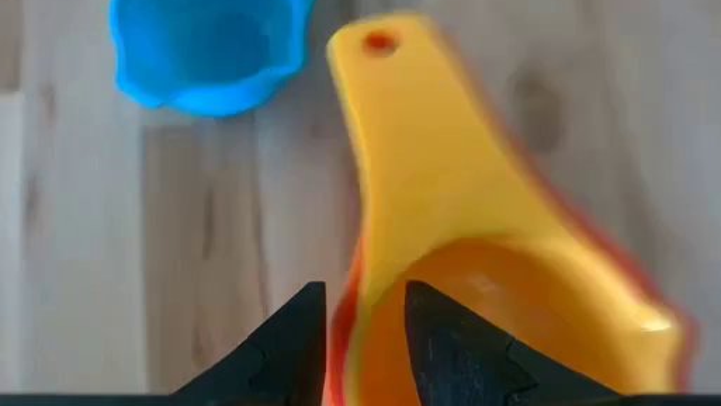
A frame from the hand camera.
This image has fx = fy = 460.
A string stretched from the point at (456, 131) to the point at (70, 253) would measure 13.9 cm.
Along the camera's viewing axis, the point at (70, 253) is 15.6 cm out.
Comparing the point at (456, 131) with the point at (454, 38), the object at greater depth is the point at (454, 38).
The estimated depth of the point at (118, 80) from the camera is 13.5 cm.
